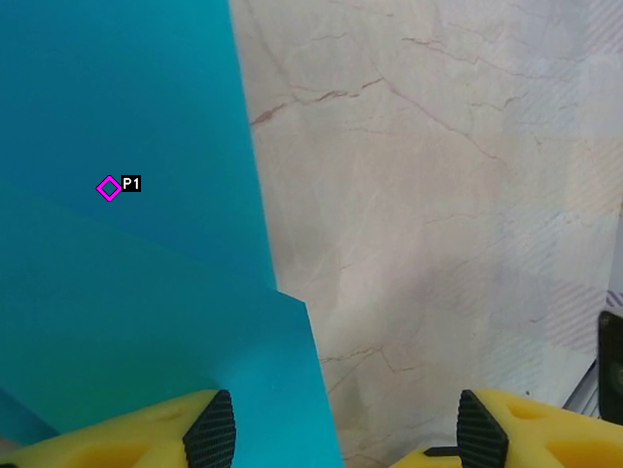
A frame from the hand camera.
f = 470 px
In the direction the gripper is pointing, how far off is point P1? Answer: That'd be 0.4 in.
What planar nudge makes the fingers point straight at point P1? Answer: 1.7 in to the left and 1.7 in up in the gripper's frame.
